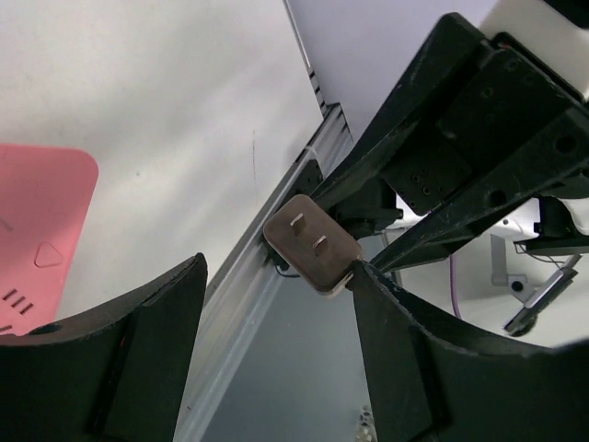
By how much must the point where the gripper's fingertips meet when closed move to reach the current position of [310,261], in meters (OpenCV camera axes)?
(0.013, -0.001, 0.003)

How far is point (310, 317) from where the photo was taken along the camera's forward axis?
577mm

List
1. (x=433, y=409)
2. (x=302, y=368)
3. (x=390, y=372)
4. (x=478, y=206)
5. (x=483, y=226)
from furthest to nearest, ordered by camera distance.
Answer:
(x=302, y=368), (x=483, y=226), (x=478, y=206), (x=390, y=372), (x=433, y=409)

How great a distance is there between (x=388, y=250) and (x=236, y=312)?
28.7 centimetres

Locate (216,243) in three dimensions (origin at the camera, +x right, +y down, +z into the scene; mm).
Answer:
(-85, 23, 401)

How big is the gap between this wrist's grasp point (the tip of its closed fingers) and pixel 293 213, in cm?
2.6

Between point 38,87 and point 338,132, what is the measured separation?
54.1 cm

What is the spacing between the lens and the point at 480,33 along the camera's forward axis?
0.158 m

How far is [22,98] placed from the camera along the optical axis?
242 mm

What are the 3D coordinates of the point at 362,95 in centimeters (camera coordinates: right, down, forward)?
(13.3, -24.7, 69.3)

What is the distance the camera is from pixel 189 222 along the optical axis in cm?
36.7

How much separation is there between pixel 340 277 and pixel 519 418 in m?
0.105

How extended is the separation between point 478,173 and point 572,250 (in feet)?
1.191

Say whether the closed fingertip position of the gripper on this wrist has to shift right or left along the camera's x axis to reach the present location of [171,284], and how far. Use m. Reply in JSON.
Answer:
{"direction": "left", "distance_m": 0.031}

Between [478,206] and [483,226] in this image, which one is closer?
[478,206]

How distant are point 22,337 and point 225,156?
1.215 ft

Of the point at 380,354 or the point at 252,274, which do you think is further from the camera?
the point at 252,274

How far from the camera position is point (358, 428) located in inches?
28.54

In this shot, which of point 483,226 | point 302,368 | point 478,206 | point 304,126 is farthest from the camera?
point 304,126

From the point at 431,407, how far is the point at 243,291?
0.383 metres

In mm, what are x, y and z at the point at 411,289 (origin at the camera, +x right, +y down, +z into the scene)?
(351, 196, 1063)

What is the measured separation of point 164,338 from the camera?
103 mm

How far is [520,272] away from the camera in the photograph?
783 mm

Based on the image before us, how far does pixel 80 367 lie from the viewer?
63 mm

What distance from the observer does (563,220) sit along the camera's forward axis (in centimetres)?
44.9

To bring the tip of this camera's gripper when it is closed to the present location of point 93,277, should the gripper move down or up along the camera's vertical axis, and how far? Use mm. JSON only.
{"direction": "down", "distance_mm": 25}

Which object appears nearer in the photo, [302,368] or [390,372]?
[390,372]
